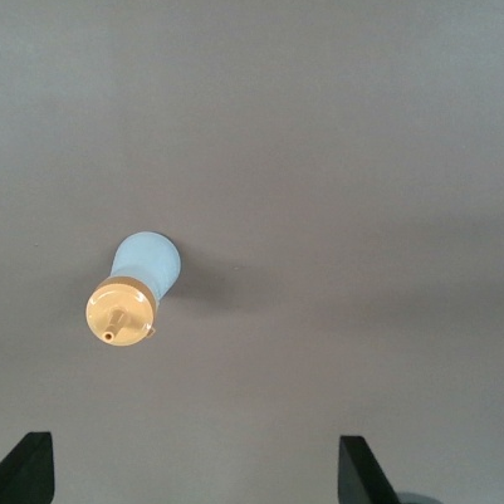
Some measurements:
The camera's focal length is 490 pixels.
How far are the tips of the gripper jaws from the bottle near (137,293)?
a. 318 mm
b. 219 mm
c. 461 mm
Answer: b. 219 mm
